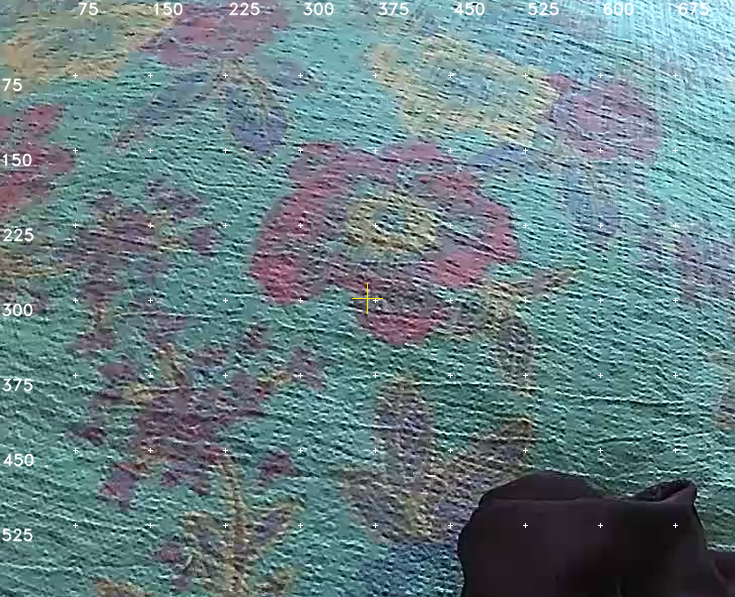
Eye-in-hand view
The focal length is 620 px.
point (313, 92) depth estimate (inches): 6.6
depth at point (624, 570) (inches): 3.8
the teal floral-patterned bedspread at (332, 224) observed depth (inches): 5.4
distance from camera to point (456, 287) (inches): 5.2
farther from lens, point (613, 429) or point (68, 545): point (613, 429)
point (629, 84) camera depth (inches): 8.2
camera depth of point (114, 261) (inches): 4.9
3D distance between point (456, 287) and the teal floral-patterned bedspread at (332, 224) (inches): 1.2
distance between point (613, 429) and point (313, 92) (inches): 4.7
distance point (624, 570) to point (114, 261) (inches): 4.7
